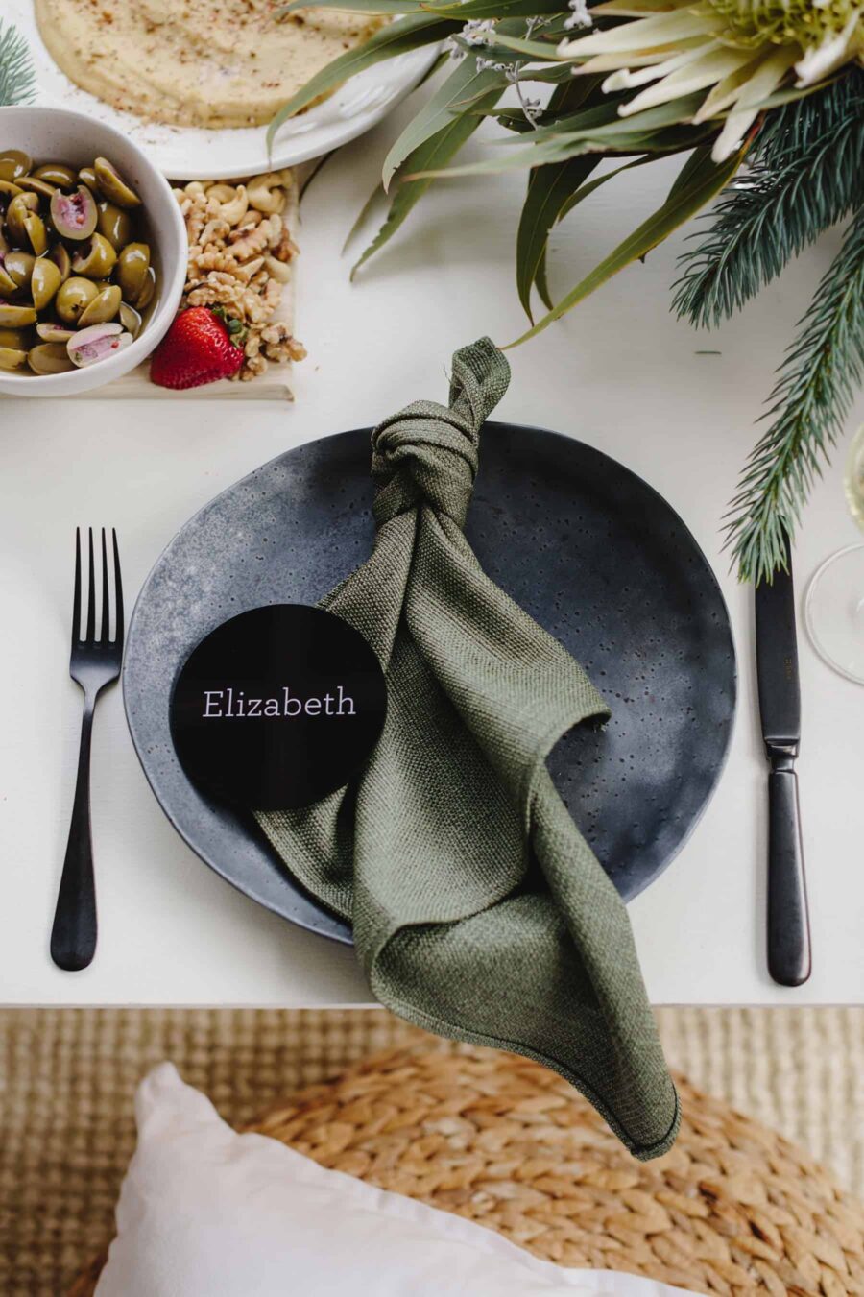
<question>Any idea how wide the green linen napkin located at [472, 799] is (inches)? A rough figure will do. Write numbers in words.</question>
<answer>Six inches</answer>
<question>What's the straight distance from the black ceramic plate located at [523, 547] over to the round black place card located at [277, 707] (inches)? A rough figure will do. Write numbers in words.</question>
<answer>Six inches</answer>
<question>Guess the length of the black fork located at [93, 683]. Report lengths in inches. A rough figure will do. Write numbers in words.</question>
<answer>Eight inches</answer>
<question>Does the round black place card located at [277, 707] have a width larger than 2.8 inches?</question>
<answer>Yes</answer>
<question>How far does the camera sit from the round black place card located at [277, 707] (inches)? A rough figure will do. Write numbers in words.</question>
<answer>Thirty inches</answer>
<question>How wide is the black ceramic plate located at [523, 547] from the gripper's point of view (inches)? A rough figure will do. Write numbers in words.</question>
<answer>Eleven inches</answer>
